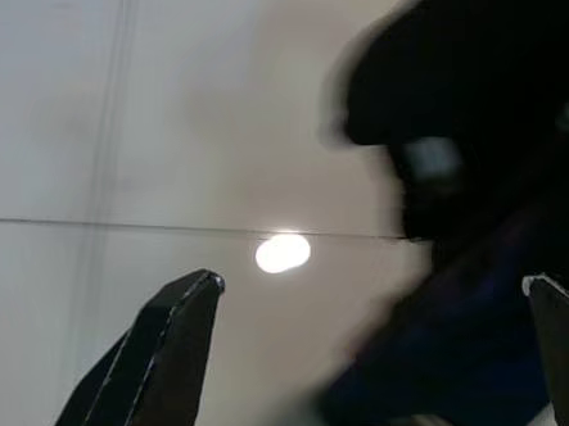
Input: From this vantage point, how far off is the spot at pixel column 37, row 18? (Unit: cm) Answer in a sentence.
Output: Seen from the camera, the spot at pixel column 37, row 18 lies at a depth of 90.0 centimetres.
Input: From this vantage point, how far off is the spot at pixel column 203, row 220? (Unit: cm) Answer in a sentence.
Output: Seen from the camera, the spot at pixel column 203, row 220 lies at a depth of 83.3 centimetres.
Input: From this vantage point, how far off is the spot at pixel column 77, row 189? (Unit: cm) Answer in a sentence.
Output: Seen from the camera, the spot at pixel column 77, row 189 lies at a depth of 82.7 centimetres.
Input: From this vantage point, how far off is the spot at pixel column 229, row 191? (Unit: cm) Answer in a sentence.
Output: Seen from the camera, the spot at pixel column 229, row 191 lies at a depth of 85.3 centimetres.
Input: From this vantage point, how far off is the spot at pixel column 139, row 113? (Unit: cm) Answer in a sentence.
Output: Seen from the camera, the spot at pixel column 139, row 113 lies at a depth of 87.4 centimetres.
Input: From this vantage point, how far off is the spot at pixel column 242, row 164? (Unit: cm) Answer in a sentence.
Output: Seen from the camera, the spot at pixel column 242, row 164 lies at a depth of 87.1 centimetres.
